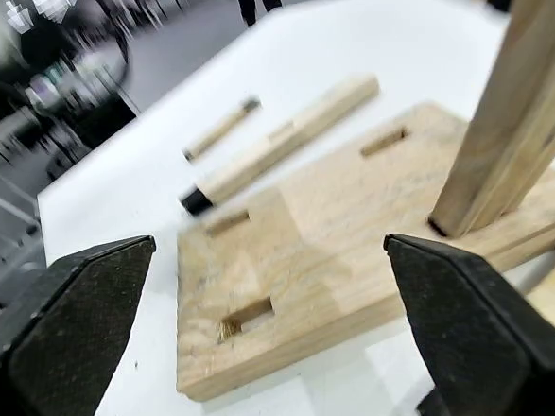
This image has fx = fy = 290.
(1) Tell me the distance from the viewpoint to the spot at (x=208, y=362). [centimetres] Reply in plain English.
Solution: I'd estimate 15.4 centimetres.
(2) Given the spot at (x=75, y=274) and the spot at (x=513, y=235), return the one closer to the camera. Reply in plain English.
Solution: The spot at (x=75, y=274), it seems.
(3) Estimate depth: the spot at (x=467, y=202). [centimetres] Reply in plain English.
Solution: Somewhere near 13.2 centimetres.
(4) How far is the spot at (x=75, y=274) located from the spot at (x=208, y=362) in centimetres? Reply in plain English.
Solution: It comes to 11.5 centimetres.
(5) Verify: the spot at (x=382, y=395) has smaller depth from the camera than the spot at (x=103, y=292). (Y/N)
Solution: N
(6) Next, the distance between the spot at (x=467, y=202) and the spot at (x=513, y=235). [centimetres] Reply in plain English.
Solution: The distance is about 3.3 centimetres.
